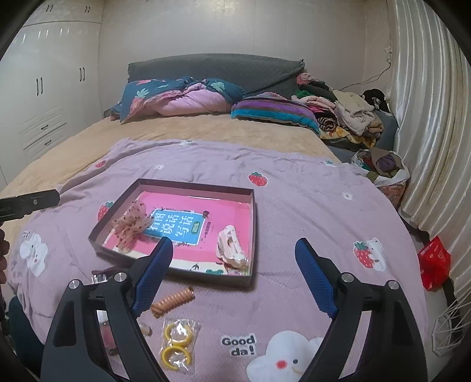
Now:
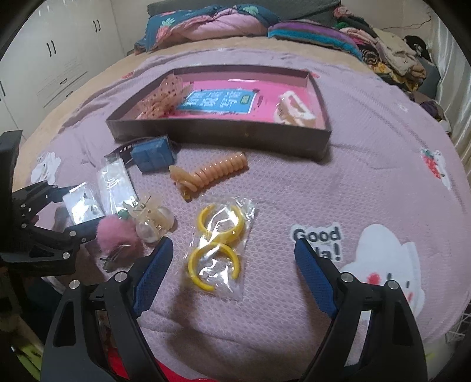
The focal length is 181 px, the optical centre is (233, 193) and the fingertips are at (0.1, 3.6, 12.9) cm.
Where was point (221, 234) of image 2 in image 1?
[179, 342]
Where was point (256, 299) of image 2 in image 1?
[202, 374]
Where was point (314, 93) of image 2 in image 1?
[252, 218]
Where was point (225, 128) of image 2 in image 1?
[178, 273]
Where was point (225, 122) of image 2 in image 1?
[177, 270]
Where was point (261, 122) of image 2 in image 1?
[203, 272]
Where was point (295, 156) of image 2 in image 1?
[228, 286]
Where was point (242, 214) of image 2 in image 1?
[190, 331]
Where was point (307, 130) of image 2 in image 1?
[234, 276]
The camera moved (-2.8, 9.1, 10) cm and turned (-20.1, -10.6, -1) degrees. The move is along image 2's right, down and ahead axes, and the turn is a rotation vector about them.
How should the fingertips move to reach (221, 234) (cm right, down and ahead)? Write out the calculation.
Match in image 1: (179, 342)
Lens distortion: too large to triangulate
Depth ~ 13.5 cm
Right of the camera = (x - centre x) * depth / focal length = (221 - 233) * 13.5 / 181 = -0.9 cm
Down from the camera = (y - centre y) * depth / focal length = (234 - 193) * 13.5 / 181 = 3.1 cm
From the fingertips = (right, down, depth) - fingertips = (-0.9, 3.1, 13.5) - (0.1, 3.6, 12.9) = (-1.0, -0.5, 0.6) cm
Is that point where the fingertips would close? maybe
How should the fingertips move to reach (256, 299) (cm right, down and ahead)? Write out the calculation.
Match in image 1: (202, 374)
Lens distortion: too large to triangulate
Depth ~ 11.6 cm
Right of the camera ~ 1.7 cm
Down from the camera ~ 7.8 cm
From the fingertips = (right, down, depth) - fingertips = (1.7, 7.8, 11.6) - (0.1, 3.6, 12.9) = (1.6, 4.2, -1.3) cm
Is that point where the fingertips would close? no
